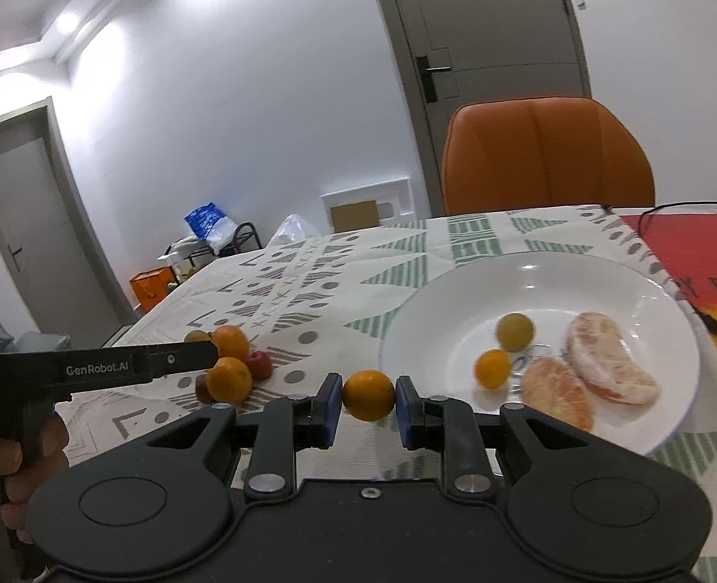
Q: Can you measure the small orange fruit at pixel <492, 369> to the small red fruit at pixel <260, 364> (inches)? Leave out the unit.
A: 7.3
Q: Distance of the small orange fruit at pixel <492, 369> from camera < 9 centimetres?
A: No.
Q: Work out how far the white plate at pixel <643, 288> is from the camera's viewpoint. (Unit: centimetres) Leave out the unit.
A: 19.3
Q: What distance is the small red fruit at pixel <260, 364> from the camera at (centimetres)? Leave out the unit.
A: 28.4
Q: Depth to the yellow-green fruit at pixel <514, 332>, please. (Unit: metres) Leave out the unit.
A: 0.221
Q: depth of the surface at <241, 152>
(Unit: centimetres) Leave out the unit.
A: 179.3
